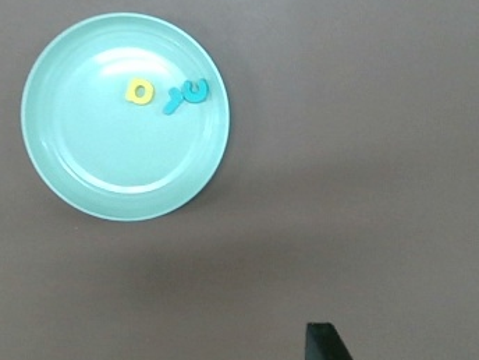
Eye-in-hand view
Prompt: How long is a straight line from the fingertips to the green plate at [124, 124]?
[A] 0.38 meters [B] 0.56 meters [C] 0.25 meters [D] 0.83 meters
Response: A

